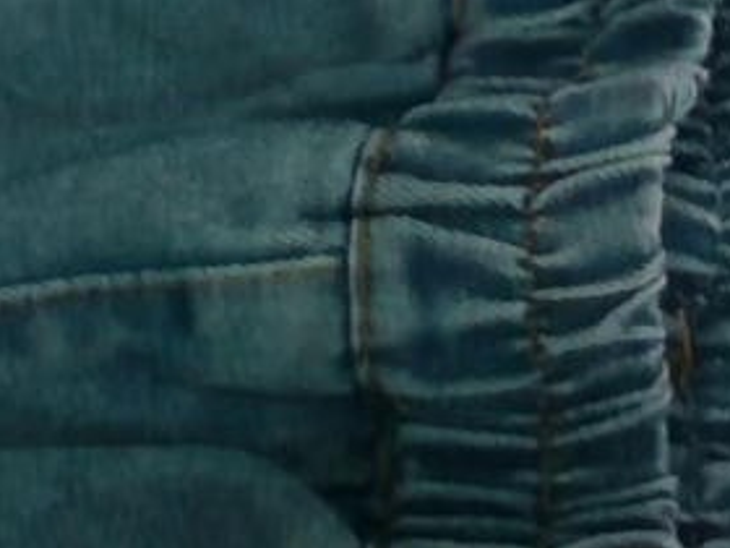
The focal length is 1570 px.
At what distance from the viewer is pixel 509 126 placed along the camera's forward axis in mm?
234

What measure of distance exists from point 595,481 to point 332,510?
37mm

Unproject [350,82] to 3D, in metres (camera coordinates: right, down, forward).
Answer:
(-0.002, -0.031, 0.256)

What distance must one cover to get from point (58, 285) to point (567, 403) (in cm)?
7.9

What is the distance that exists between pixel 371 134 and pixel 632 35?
4.2 cm

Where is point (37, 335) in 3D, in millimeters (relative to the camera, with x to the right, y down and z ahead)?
(-51, 9, 241)

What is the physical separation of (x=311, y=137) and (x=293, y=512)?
57 millimetres

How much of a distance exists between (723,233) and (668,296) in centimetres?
1.2

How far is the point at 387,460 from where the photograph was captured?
0.230 metres

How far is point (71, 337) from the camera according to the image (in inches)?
9.43

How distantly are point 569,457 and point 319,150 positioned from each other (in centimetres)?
5.8

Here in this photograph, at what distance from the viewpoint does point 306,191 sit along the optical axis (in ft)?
0.770

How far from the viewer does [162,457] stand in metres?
0.237

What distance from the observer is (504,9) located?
0.257 m

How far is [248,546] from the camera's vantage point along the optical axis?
0.748 feet

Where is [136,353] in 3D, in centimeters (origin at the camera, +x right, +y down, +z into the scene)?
(-3.5, 1.2, 23.7)

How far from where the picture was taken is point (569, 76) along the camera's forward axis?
24.4cm

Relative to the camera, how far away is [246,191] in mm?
236
